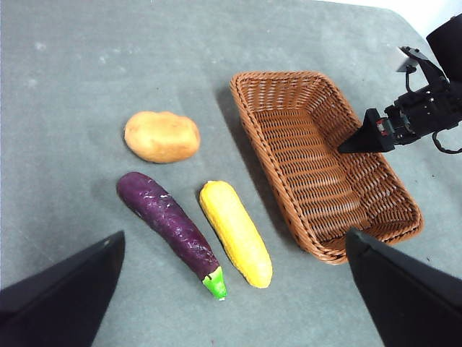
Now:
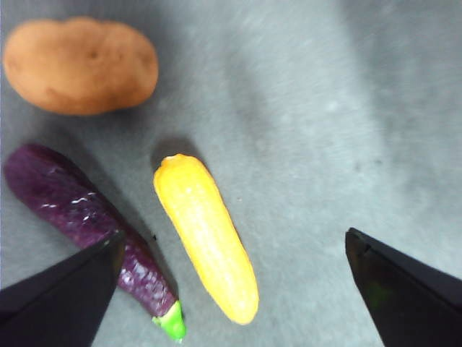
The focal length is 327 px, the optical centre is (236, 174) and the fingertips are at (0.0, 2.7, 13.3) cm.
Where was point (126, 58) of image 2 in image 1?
[189, 129]
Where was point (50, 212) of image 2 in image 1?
[148, 201]
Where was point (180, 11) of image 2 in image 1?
[206, 119]
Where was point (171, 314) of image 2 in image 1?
[217, 273]
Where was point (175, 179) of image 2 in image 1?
[215, 190]
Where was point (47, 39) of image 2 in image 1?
[151, 118]
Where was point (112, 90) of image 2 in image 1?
[182, 142]
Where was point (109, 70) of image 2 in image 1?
[181, 133]
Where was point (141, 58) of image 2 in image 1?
[194, 131]
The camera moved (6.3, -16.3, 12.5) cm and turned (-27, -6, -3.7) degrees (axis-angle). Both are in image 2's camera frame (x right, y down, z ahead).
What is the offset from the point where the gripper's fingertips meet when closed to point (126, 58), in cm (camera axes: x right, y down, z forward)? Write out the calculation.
Match in image 1: (189, 129)
Lens distortion: small
With the camera's turn undone = (189, 129) rotated by (27, 6, 3.7) degrees = (227, -55)
Parallax in y = -55 − 58 = -113 px
Pixels from centre = -55 − 174 = -229 px
Depth = (focal length × move down − pixels from centre × move ahead) ÷ parallax = (327 × (-16.3) − (-229) × 12.5) ÷ (-113) = (-5330.1 − (-2862.5)) ÷ (-113) = -2467.6 ÷ (-113) = 21.8 cm
Right of the camera = (x − centre x) × depth ÷ focal length = (126 − 236) × 21.8 ÷ 327 = -7.3 cm
Down from the camera = (y − centre y) × depth ÷ focal length = (58 − 174) × 21.8 ÷ 327 = -7.7 cm
From the fingertips = (right, down, depth) − fingertips = (-7.3, -7.7, 21.8) − (0.0, 2.7, 13.3) = (-7.3, -10.4, 8.5) cm
Between the fingers? no
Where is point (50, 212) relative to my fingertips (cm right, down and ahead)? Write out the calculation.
Match in image 1: (148, 201)
Lens distortion: small
With the camera's turn undone = (148, 201) rotated by (27, 6, 3.7) degrees = (183, 36)
Parallax in y = 36 − 212 = -176 px
Pixels from centre = 36 − 174 = -138 px
Depth = (focal length × move down − pixels from centre × move ahead) ÷ parallax = (327 × (-16.3) − (-138) × 12.5) ÷ (-176) = (-5330.1 − (-1725)) ÷ (-176) = -3605.1 ÷ (-176) = 20.5 cm
Right of the camera = (x − centre x) × depth ÷ focal length = (50 − 236) × 20.5 ÷ 327 = -11.7 cm
Down from the camera = (y − centre y) × depth ÷ focal length = (212 − 174) × 20.5 ÷ 327 = 2.4 cm
From the fingertips = (right, down, depth) − fingertips = (-11.7, 2.4, 20.5) − (0.0, 2.7, 13.3) = (-11.7, -0.3, 7.2) cm
Between the fingers? no
